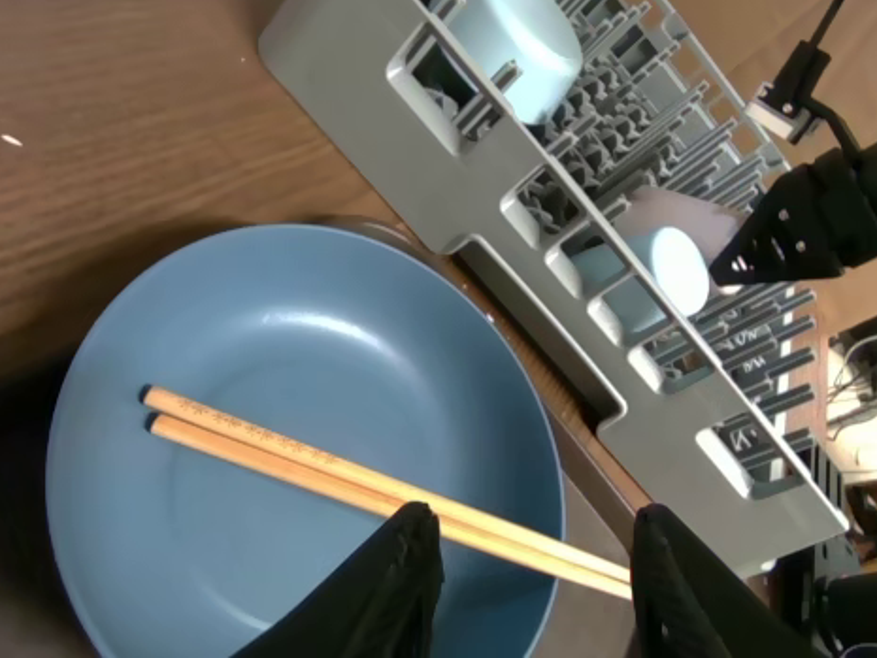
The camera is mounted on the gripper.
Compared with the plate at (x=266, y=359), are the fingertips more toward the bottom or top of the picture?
bottom
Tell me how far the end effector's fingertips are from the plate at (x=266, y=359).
8.3 inches
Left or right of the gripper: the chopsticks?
left
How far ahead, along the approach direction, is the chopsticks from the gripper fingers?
4.6 inches
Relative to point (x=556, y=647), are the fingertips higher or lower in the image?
higher
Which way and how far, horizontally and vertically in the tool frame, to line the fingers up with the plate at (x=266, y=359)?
left by 4.6 inches, down by 2.4 inches
